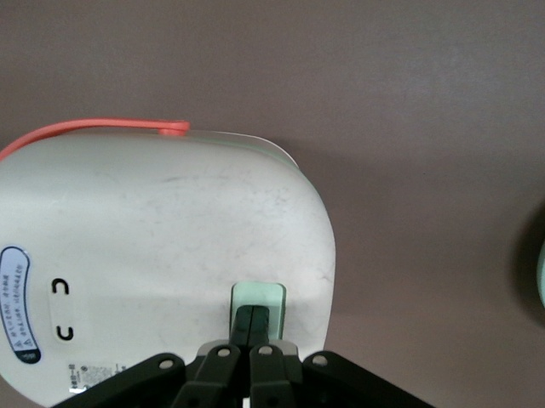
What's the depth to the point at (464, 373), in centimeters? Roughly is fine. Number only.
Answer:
39
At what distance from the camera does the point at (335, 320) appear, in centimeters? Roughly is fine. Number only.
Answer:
37
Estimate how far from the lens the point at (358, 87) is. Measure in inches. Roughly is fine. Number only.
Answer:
12
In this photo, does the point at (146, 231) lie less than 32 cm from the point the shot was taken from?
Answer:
yes
